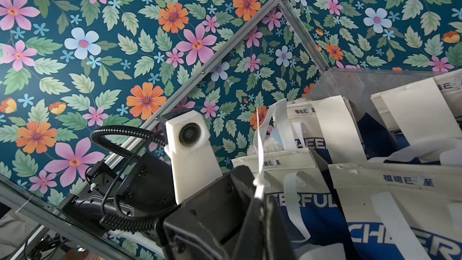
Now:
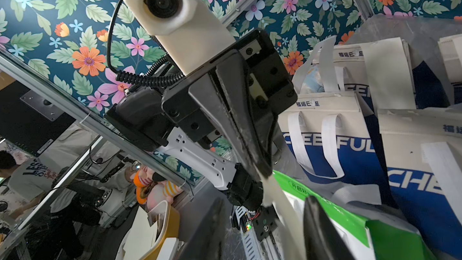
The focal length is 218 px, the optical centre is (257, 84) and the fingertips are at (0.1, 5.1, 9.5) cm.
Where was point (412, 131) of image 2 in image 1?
[361, 183]
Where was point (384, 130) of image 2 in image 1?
[337, 185]
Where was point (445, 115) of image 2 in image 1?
[382, 166]
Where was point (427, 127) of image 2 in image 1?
[371, 178]
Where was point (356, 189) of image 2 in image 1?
[319, 252]
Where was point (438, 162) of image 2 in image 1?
[386, 212]
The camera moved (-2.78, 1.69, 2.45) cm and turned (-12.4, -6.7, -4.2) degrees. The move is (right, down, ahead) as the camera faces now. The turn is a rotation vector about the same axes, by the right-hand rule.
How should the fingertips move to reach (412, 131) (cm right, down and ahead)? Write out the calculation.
Match in image 1: (361, 183)
Lens distortion: small
Without the rotation = (361, 183) rotated by (12.4, 6.7, 4.2) degrees = (379, 143)
Parallax in x = 379 − 412 = -33 px
Pixels from centre = 379 − 257 = 122 px
Depth = (focal length × move right − pixels from centre × move ahead) / parallax = (218 × (-2.78) − 122 × 2.45) / (-33) = (-606.04 − 298.9) / (-33) = -904.94 / (-33) = 27.4 cm
Right of the camera ≈ 19.4 cm
Down from the camera ≈ 5.6 cm
From the fingertips = (right, down, depth) − fingertips = (19.4, 5.6, 27.4) − (0.1, 5.1, 9.5) = (19.3, 0.5, 17.9) cm
Is that point where the fingertips would close? no
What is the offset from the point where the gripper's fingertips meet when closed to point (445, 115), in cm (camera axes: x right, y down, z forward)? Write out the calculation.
Match in image 1: (382, 166)
Lens distortion: small
Without the rotation = (382, 166) rotated by (12.4, 6.7, 4.2) degrees = (404, 129)
Parallax in x = 404 − 445 = -41 px
Pixels from centre = 404 − 257 = 147 px
Depth = (focal length × move right − pixels from centre × move ahead) / parallax = (218 × (-2.78) − 147 × 2.45) / (-41) = (-606.04 − 360.15) / (-41) = -966.19 / (-41) = 23.6 cm
Right of the camera ≈ 20.2 cm
Down from the camera ≈ 3.2 cm
From the fingertips = (right, down, depth) − fingertips = (20.2, 3.2, 23.6) − (0.1, 5.1, 9.5) = (20.1, -1.9, 14.1) cm
Is that point where the fingertips would close? no
